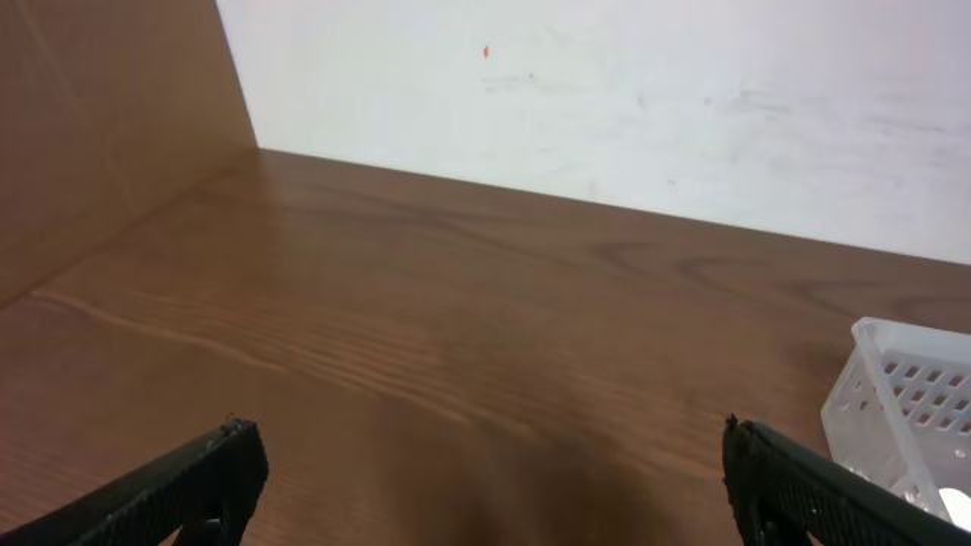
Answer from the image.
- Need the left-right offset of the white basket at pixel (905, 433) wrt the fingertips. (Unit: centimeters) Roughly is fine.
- right: 23 centimeters
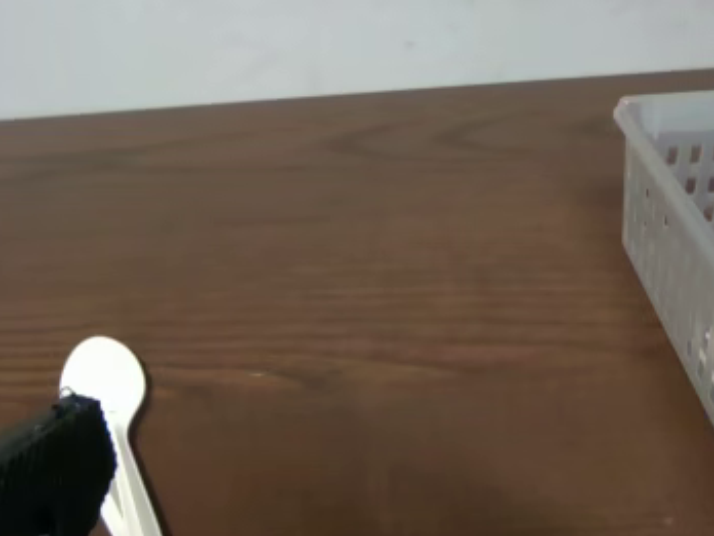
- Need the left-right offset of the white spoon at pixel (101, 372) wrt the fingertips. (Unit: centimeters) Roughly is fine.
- left: 15 centimeters
